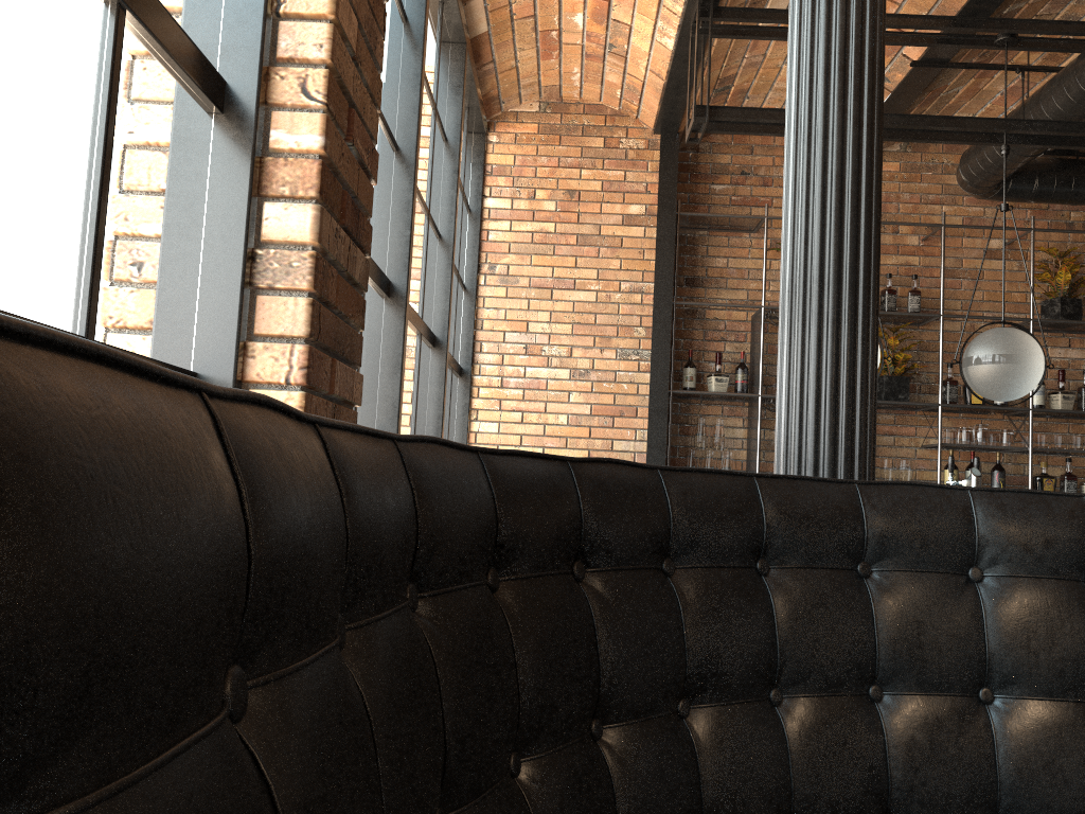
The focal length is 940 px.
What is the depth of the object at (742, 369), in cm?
611.4
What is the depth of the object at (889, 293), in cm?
613.5
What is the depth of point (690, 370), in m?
6.108
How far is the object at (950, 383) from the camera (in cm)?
607.5
